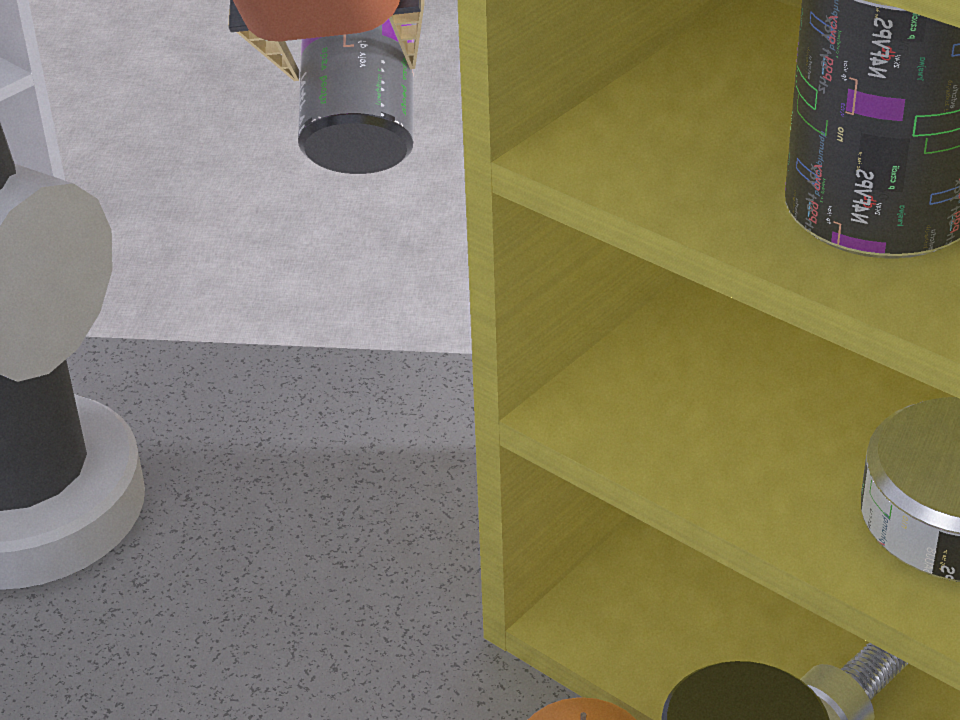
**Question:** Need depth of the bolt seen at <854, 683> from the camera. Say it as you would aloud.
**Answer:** eighty-four centimetres

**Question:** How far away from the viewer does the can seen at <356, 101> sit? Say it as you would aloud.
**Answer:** one hundred fourteen centimetres

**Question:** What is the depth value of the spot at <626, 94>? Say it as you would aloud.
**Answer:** seventy-eight centimetres

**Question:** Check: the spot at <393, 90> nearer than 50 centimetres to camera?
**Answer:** no

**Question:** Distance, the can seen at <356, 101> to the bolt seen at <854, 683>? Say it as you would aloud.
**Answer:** fifty centimetres

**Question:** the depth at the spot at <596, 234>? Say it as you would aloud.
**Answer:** seventy-two centimetres

